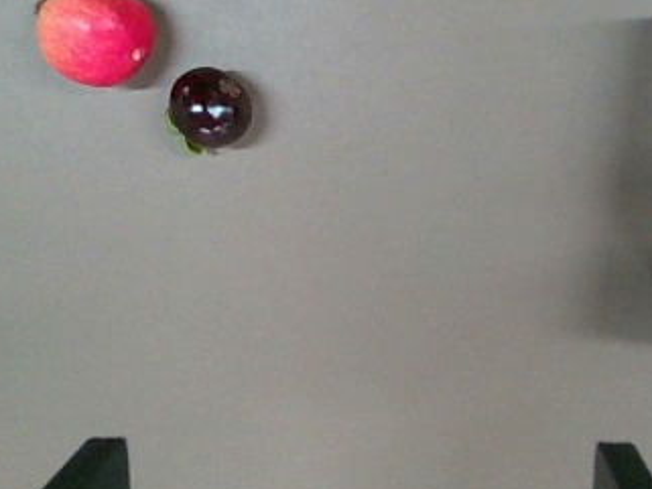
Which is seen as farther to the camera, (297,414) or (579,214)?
(297,414)

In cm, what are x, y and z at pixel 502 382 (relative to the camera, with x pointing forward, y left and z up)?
(63.8, -14.4, -11.2)

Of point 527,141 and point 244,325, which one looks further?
point 244,325

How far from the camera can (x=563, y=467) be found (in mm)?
646

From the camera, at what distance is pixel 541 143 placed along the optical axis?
1.946 ft

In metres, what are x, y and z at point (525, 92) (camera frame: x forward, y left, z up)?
(0.587, -0.153, 0.117)

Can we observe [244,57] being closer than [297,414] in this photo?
Yes

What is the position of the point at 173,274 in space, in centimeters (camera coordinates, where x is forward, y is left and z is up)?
(66.1, 12.2, -2.4)

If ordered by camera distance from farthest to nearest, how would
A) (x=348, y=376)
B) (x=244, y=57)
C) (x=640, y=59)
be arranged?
(x=348, y=376)
(x=244, y=57)
(x=640, y=59)

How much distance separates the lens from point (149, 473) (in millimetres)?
701

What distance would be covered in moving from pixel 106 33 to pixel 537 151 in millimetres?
328

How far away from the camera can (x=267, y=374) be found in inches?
26.24

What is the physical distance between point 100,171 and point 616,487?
1.893 ft

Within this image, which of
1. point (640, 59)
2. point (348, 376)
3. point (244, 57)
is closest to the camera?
point (640, 59)

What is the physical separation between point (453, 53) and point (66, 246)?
351 millimetres

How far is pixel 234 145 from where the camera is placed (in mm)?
630

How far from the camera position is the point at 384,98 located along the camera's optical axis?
60.4cm

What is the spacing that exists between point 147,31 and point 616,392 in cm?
46.1

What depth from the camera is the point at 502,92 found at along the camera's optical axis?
1.933ft

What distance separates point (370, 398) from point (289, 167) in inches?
7.91

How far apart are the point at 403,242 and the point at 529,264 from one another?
0.333 feet

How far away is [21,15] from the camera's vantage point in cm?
63.4

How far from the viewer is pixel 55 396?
2.294 feet
